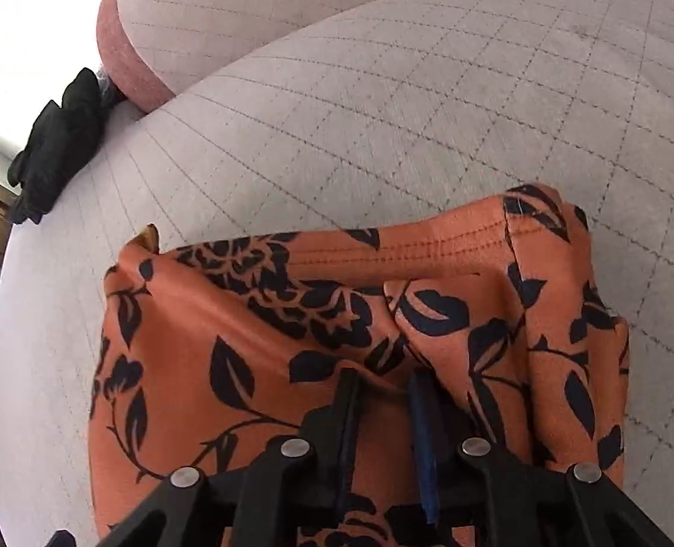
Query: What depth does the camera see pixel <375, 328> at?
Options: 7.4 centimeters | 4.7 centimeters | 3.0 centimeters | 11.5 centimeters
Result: 11.5 centimeters
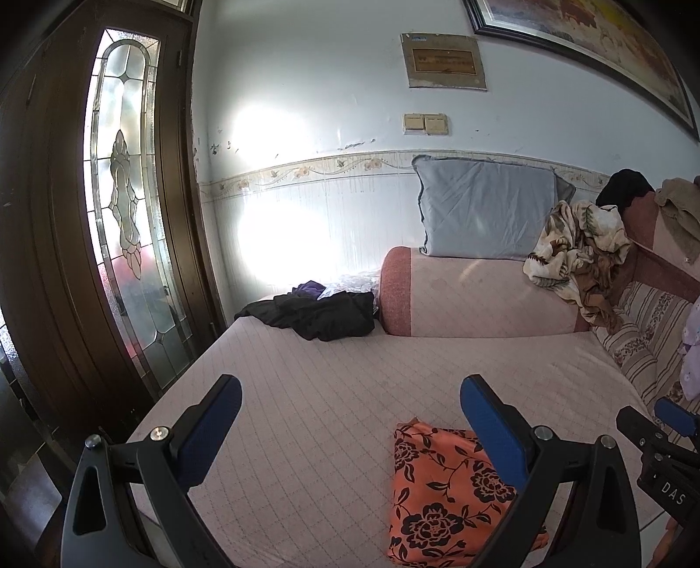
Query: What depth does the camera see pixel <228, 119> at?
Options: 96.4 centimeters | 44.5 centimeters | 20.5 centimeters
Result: 96.4 centimeters
